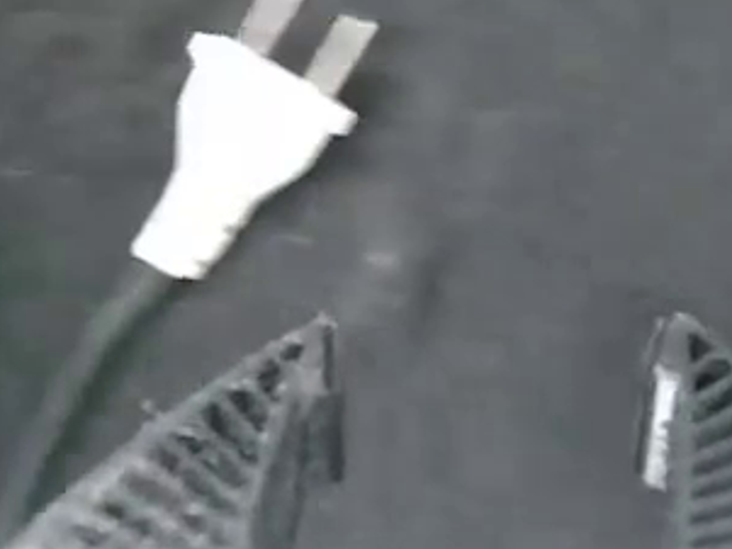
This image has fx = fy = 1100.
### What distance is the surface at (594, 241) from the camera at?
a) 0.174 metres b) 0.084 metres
a

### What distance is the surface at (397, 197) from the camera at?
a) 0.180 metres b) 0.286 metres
a

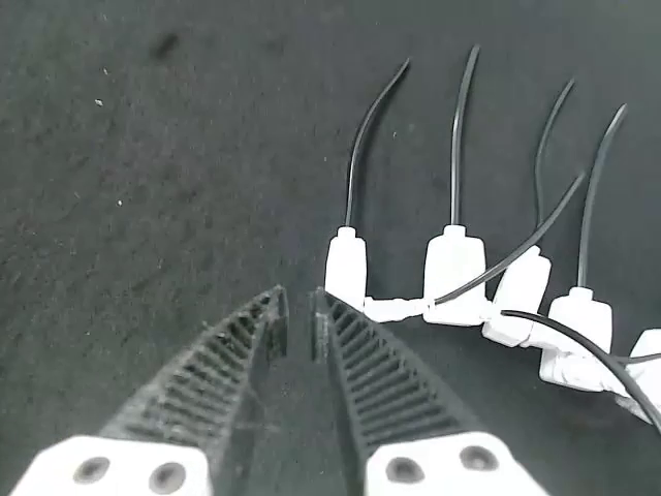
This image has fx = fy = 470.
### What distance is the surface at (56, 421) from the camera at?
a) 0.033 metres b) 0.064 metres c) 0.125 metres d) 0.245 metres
d

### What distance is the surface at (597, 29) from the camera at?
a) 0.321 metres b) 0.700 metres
a

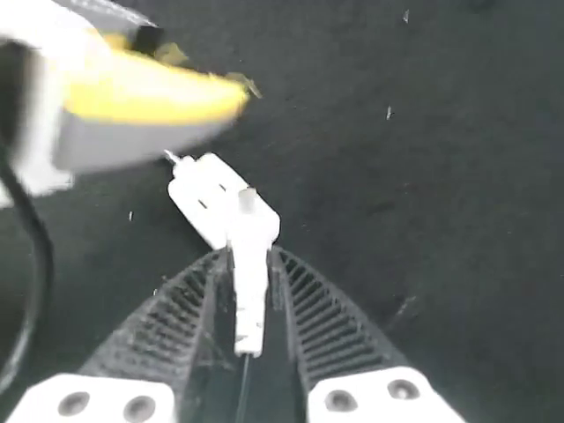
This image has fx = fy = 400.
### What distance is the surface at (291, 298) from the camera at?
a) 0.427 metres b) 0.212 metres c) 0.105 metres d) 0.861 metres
c

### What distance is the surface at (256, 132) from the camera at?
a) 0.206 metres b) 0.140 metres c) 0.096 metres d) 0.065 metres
a

